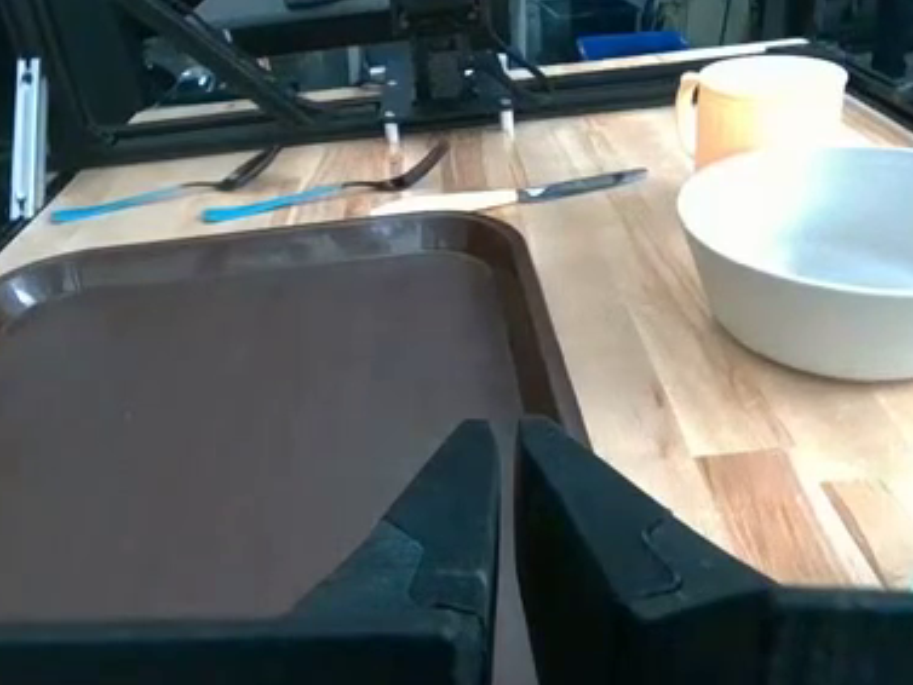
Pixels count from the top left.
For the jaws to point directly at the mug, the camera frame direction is up.
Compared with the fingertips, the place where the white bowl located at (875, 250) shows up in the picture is higher.
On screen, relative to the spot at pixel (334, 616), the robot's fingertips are higher.
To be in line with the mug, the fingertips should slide 19.6 centimeters to the right.
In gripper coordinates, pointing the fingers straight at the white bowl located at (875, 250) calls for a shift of 24.3 centimeters to the right and 6.5 centimeters down.
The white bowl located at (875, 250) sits 41.5 centimeters from the gripper's fingertips.
